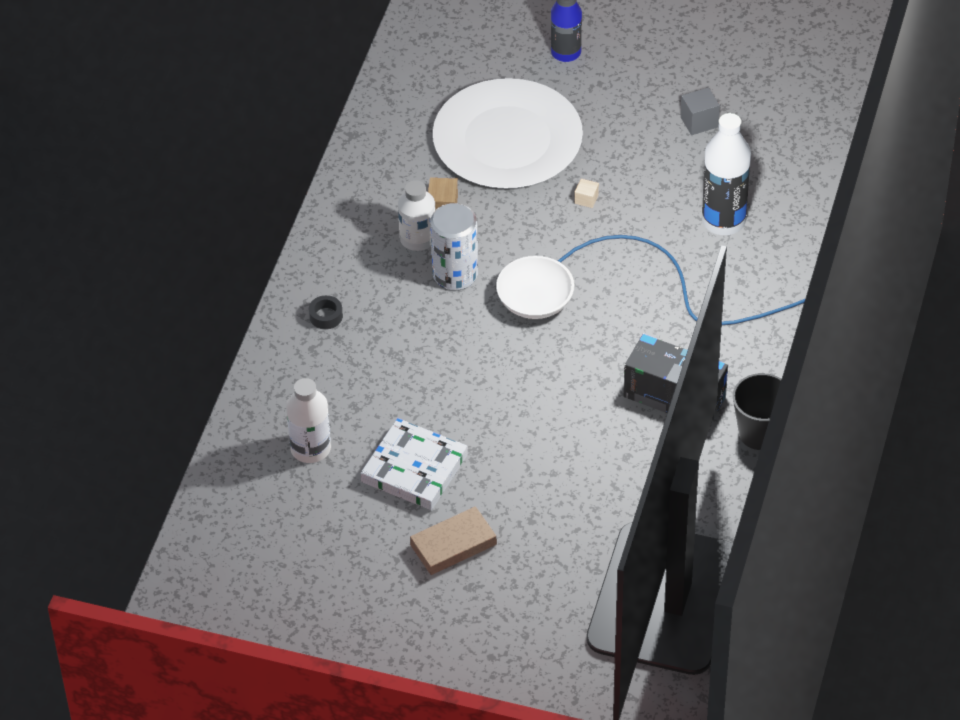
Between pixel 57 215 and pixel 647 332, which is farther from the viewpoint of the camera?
pixel 57 215

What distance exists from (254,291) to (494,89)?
112.0 centimetres

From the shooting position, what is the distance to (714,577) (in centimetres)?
429.9

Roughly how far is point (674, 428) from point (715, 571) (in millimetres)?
384

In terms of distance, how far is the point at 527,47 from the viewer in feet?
16.235

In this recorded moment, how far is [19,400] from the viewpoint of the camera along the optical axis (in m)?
5.715

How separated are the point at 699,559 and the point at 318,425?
55.1 cm

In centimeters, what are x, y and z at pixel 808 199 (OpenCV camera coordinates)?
(48.6, -23.7, 474.0)

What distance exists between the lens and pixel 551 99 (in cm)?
486.0

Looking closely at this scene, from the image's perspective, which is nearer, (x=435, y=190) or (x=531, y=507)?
(x=531, y=507)

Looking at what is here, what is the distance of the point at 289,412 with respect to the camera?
14.371 ft

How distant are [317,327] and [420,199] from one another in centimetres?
23.8

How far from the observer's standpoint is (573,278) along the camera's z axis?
4650 mm

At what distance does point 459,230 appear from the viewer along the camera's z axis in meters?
4.549

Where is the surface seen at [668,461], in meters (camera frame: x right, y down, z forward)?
(0.235, 0.127, 3.996)

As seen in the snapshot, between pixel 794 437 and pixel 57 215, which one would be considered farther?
pixel 57 215

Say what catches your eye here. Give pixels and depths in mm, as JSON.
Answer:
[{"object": "bottle", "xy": [726, 179], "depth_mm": 4604}, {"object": "box", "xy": [414, 464], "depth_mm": 4412}]

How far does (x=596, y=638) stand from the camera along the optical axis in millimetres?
4240
